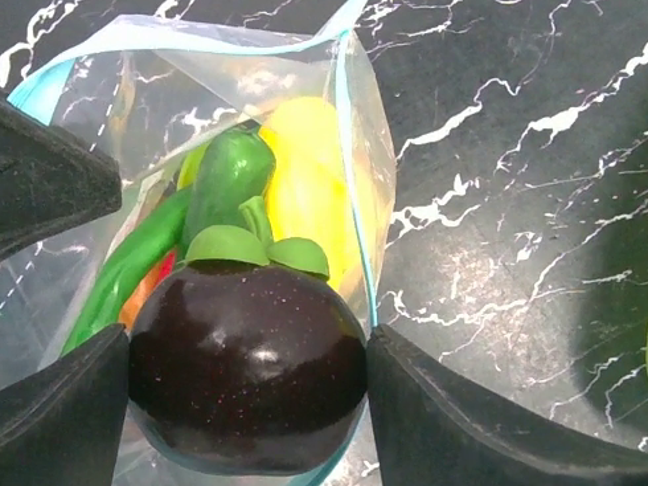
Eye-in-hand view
lateral offset of the bag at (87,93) from the gripper fingers?
=> It's 3.9 cm to the left.
How far is it, along the gripper's heading, from the fingertips to the bag?
=> 4.2 cm in the pointing direction.
